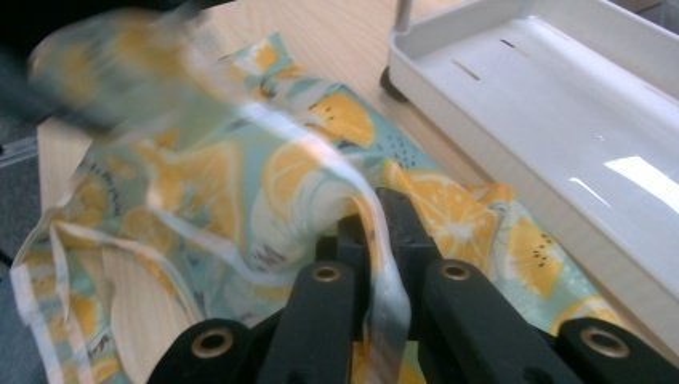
The z-distance from the camera to the spot at (527, 223) is 20.0 centimeters.
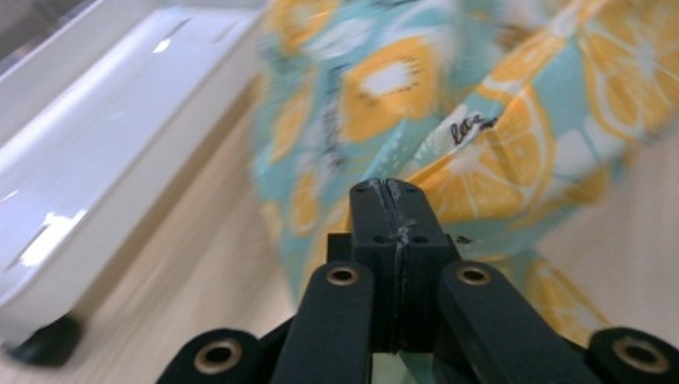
The z-distance from the camera to the spot at (182, 333) is 23.9 centimeters.
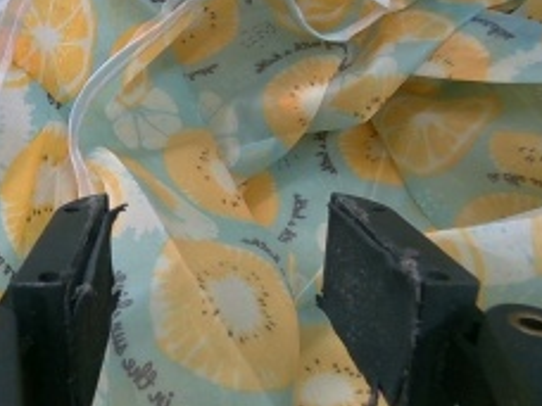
The z-distance from the camera to the spot at (372, 17) is 18.5 centimeters.
